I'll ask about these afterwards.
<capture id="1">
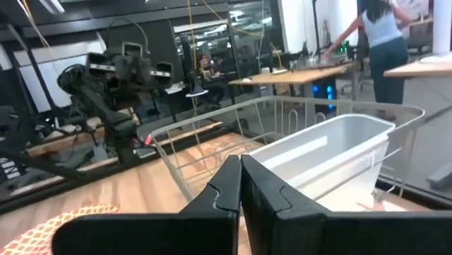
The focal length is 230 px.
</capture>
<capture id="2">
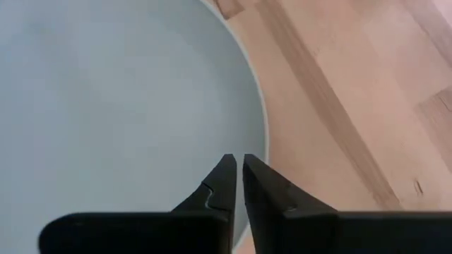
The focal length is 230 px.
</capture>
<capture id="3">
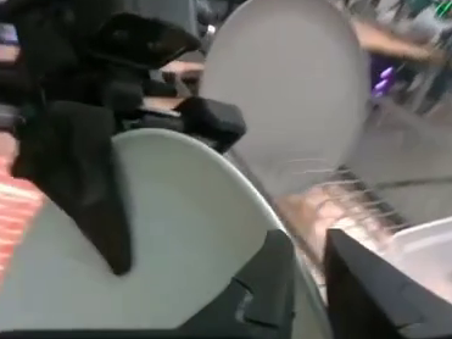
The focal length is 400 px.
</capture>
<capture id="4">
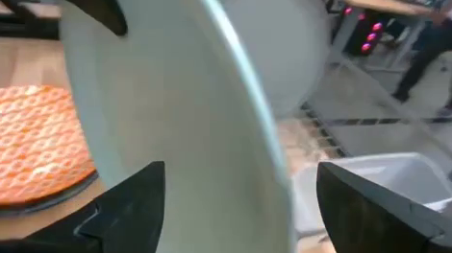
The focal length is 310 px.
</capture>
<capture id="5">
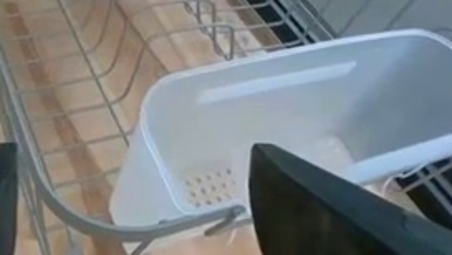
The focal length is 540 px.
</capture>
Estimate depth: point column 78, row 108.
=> 0.394 meters
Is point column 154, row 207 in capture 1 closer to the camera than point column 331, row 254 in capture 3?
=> No
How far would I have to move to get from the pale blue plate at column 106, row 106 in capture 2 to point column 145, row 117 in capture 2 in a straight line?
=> 0.032 meters
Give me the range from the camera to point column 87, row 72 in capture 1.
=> 0.491 meters
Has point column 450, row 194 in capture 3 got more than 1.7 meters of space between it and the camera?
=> Yes
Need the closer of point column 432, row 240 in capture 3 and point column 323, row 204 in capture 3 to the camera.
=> Point column 432, row 240 in capture 3
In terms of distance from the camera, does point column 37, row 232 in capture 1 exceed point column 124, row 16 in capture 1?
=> No
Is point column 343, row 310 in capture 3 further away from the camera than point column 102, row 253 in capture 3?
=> No
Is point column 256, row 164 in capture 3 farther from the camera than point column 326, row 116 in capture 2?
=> Yes
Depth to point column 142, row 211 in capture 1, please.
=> 0.468 meters
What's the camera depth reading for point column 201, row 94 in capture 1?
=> 3.884 meters
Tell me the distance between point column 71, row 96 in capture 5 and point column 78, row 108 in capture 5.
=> 0.013 meters
